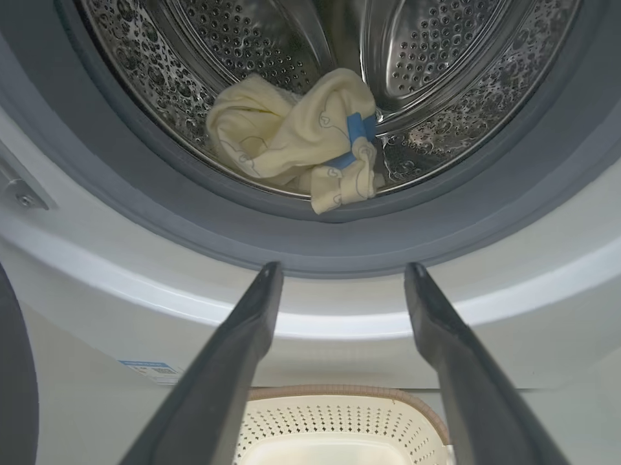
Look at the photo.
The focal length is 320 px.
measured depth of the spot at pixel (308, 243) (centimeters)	25
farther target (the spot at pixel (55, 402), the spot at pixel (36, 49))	spot at pixel (55, 402)
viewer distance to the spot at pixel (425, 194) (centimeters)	23
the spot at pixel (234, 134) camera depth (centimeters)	26
